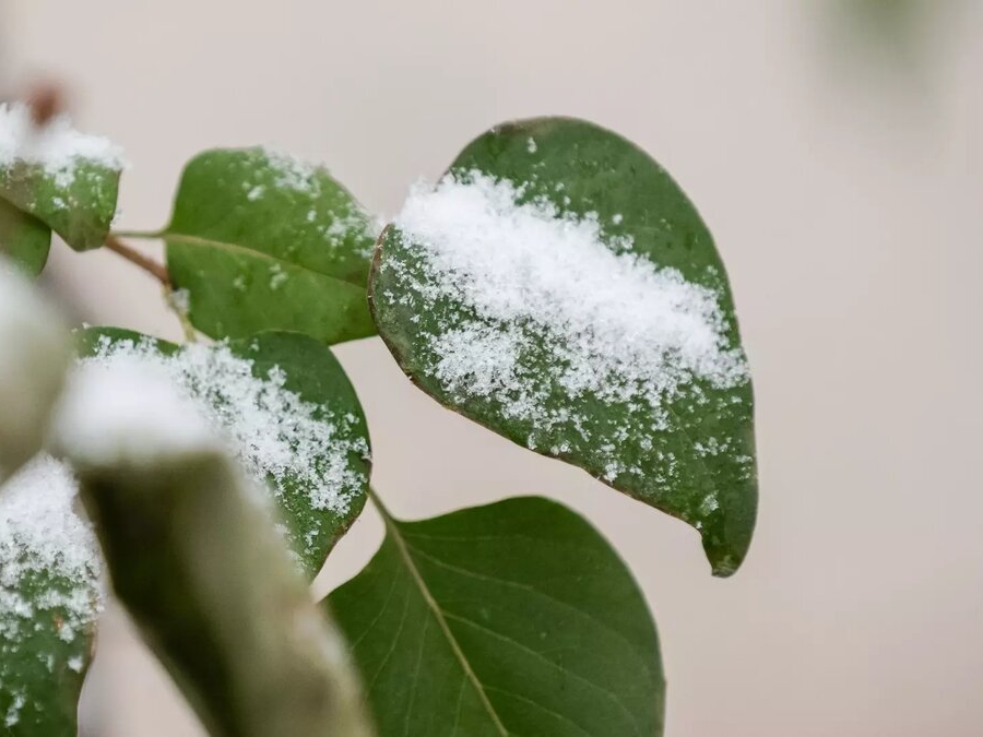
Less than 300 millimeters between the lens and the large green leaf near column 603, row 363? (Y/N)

Y.

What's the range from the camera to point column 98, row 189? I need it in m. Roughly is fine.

0.16

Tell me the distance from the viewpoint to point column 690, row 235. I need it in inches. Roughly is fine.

6

